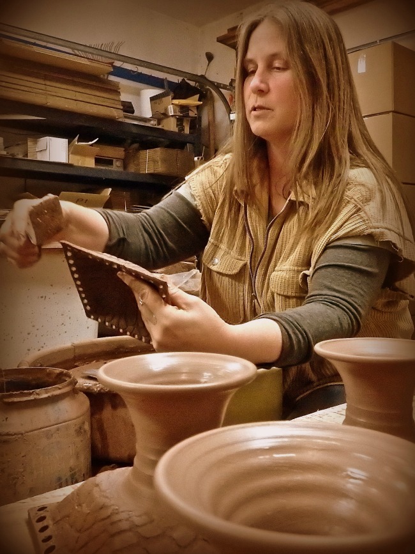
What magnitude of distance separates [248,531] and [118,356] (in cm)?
84

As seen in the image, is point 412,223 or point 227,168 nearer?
point 412,223

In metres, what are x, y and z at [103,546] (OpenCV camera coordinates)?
(-0.08, 0.21, 0.37)

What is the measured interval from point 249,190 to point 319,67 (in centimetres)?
31

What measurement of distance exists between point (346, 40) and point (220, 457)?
2.09 ft

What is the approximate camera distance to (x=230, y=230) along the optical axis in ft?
3.46

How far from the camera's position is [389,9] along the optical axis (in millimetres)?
466

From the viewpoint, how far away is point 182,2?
1.71ft

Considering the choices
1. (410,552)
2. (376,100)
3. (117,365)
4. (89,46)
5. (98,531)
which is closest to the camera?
(410,552)

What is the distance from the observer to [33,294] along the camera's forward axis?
1.87ft

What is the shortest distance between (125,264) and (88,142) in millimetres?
299

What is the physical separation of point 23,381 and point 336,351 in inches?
16.5

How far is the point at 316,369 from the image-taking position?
0.99 meters

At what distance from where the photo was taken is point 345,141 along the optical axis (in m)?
0.91

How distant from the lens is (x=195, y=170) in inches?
43.9

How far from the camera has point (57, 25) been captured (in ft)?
1.63

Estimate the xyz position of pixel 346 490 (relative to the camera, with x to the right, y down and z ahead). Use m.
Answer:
(0.09, 0.14, 0.32)

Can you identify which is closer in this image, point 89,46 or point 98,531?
point 98,531

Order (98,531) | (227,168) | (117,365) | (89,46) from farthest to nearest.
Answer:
(227,168)
(89,46)
(117,365)
(98,531)

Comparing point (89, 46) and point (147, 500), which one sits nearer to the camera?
point (147, 500)

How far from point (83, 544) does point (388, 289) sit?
736 millimetres

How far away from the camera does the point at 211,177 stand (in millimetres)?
1124

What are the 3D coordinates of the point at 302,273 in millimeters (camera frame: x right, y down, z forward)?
(179, -6, 908)
